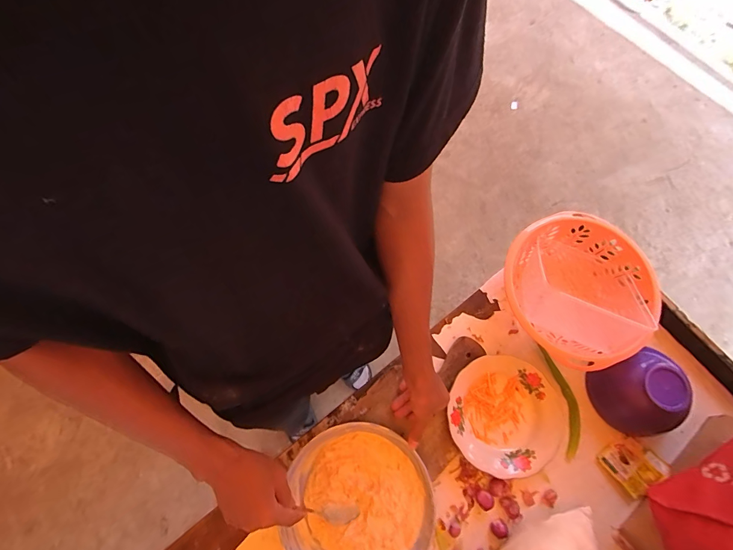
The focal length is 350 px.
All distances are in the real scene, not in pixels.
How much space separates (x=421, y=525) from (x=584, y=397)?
0.35 metres

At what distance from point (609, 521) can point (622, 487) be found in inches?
2.20

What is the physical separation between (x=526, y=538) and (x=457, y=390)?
215mm

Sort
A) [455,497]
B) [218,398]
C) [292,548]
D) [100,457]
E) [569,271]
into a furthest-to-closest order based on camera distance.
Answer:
[100,457] → [569,271] → [455,497] → [292,548] → [218,398]

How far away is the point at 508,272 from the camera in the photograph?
58.6 cm

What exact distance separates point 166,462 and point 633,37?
2.81 meters

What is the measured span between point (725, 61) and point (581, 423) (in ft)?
7.14

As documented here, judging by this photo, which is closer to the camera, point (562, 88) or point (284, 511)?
point (284, 511)

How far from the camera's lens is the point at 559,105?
1.63 m

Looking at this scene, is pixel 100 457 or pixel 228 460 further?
pixel 100 457

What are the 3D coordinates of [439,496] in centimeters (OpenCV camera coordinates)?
(11.5, 35.2, 56.2)

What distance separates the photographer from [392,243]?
376 millimetres

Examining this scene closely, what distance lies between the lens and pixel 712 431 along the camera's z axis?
58.0 cm

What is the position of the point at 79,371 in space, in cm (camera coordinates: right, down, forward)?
(-27.6, 9.3, 34.1)

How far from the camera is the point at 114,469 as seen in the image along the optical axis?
1165 mm

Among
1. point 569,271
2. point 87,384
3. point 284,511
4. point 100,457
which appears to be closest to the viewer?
point 87,384

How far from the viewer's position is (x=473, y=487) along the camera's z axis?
0.56 metres

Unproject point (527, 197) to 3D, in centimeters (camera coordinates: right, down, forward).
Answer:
(69.0, -33.4, 151.9)

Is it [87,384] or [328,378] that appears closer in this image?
[87,384]

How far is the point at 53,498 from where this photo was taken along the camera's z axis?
1163mm

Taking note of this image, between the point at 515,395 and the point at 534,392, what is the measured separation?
0.102 ft

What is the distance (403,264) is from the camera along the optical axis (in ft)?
1.28

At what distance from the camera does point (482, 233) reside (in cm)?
151.8
